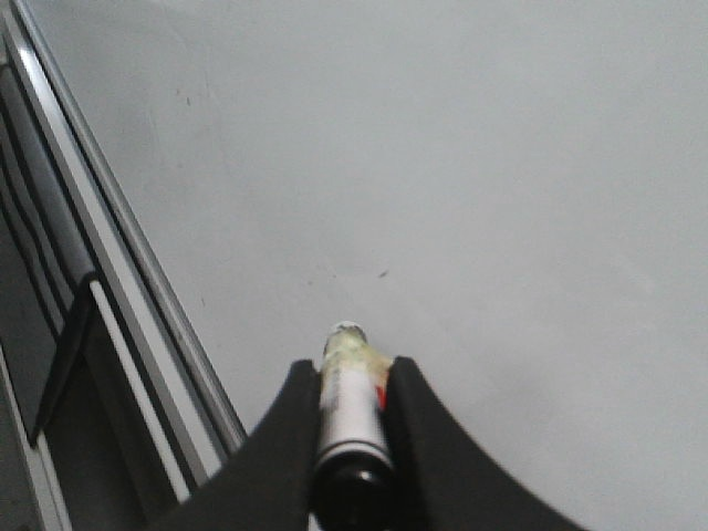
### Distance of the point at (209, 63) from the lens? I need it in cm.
37.6

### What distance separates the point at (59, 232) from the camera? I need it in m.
0.578

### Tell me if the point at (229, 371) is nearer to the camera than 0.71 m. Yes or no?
yes

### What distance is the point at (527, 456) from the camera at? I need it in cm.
22.2

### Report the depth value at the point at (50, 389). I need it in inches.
24.6

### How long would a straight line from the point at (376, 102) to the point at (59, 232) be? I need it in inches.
17.7

